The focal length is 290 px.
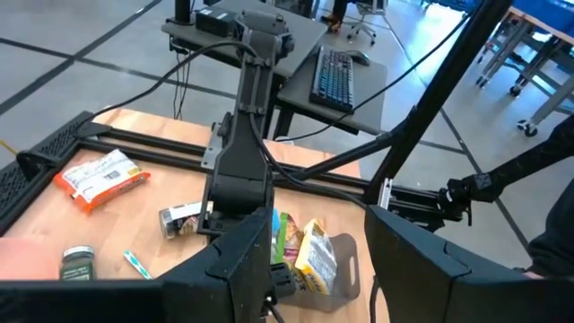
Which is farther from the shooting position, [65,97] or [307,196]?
[65,97]

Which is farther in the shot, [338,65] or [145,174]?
[338,65]

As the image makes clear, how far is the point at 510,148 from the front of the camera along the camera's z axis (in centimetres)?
309.9

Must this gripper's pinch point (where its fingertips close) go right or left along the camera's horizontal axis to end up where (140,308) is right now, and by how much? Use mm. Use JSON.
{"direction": "left", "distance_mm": 29}

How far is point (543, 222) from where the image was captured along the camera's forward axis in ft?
7.581

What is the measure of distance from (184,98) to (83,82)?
744 millimetres

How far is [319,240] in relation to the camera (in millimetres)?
532

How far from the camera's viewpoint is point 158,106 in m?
2.189

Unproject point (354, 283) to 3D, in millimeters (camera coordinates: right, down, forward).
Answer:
(118, 216, 524)

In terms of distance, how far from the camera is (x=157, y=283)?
35 millimetres

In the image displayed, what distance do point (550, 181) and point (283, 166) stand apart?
325.0 cm

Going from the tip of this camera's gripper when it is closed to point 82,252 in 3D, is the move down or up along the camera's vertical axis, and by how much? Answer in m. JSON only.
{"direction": "down", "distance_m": 0.125}

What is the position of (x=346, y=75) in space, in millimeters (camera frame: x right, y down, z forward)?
(217, -337, 1101)

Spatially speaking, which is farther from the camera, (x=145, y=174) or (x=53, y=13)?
(x=53, y=13)

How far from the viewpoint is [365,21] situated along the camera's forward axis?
14.935 ft

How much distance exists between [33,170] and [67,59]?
7.601ft

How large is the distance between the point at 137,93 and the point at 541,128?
4.461 metres

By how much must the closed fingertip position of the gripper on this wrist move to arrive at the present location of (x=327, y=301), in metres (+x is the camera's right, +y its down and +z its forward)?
(0.058, 0.223, 0.401)

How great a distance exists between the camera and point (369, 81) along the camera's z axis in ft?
3.877

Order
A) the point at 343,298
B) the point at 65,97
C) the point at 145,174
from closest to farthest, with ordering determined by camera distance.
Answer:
the point at 343,298, the point at 145,174, the point at 65,97

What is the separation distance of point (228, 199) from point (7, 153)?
1.960 m

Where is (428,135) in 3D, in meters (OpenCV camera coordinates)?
(1.390, -0.296, 2.894)

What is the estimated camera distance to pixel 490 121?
3473mm

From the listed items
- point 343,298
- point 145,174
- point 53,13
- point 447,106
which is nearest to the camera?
point 343,298

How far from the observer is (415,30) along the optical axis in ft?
15.231

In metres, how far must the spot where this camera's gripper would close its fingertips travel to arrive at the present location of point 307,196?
0.640

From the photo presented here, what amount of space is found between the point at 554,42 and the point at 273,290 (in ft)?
15.970
